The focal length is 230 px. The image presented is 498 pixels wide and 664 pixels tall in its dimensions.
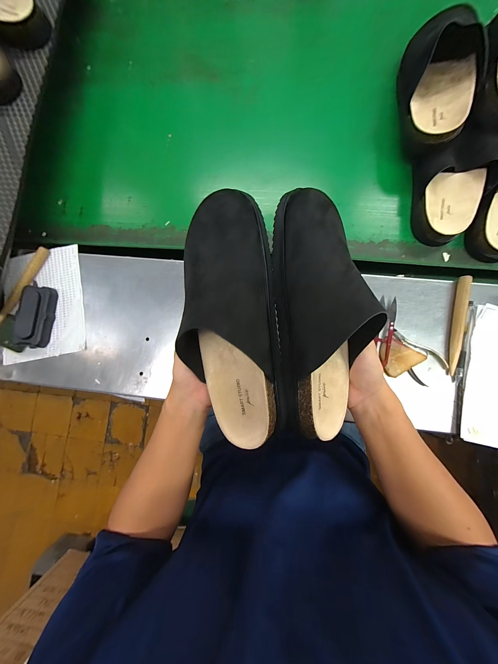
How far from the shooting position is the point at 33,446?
1.188 meters

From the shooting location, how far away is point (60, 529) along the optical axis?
1160mm

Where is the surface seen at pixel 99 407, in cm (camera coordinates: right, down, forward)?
(-78.5, 39.6, 118.5)

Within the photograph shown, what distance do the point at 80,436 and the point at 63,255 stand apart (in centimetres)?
113.2

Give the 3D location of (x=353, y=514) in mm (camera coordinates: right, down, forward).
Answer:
(118, 205, 255)

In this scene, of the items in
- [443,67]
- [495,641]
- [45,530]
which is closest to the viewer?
[495,641]

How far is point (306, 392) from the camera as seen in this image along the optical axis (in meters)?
0.225

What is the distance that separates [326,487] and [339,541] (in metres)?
0.078

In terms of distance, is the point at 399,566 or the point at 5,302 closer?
the point at 399,566

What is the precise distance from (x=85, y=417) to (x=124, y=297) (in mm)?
1110

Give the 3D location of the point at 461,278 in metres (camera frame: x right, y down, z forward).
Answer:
(0.347, -0.087, 0.370)

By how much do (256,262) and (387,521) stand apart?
1.069 feet

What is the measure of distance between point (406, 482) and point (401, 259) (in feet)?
1.153

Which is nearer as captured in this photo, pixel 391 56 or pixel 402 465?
pixel 402 465

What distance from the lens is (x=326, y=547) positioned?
0.206m

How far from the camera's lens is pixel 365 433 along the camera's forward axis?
0.280 m

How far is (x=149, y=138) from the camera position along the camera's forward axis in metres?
0.536

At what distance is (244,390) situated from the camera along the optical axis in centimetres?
24.8

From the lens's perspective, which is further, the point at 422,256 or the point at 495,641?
the point at 422,256

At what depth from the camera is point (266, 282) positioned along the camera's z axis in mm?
231

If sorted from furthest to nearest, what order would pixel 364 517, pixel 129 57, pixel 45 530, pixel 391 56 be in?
1. pixel 45 530
2. pixel 129 57
3. pixel 391 56
4. pixel 364 517

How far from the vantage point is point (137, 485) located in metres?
0.270

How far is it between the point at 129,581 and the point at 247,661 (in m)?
0.132
